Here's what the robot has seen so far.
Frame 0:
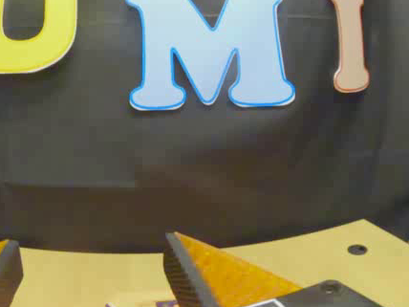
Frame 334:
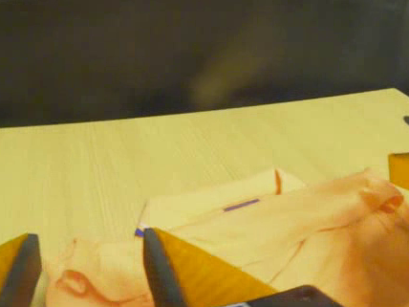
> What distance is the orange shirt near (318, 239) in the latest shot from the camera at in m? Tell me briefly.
Roughly 0.256 m.
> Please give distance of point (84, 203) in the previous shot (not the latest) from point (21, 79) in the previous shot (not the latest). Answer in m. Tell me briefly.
About 0.363 m apart.
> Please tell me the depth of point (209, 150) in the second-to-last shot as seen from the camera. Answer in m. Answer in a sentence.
It's about 0.683 m away.
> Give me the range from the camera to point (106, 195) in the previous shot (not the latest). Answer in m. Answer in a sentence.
I'd say 0.653 m.
